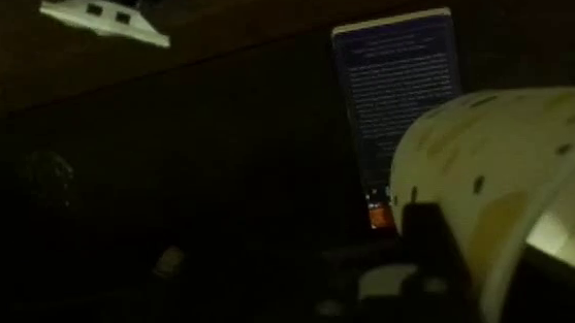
1. Next, the distance between pixel [117, 40] and pixel [20, 53].
A) 41.0 cm
B) 11.3 cm
C) 5.9 cm
D) 21.5 cm
B) 11.3 cm
2. How far does the camera sit from pixel [117, 40]?
A) 76.4 cm
B) 118.8 cm
A) 76.4 cm
3. 100 cm: is pixel [137, 296] farther than that from the camera?
A) Yes
B) No
B) No
4. By what amount is pixel [17, 174] deeper than pixel [497, 195]?
A) 70.3 cm
B) 46.6 cm
A) 70.3 cm
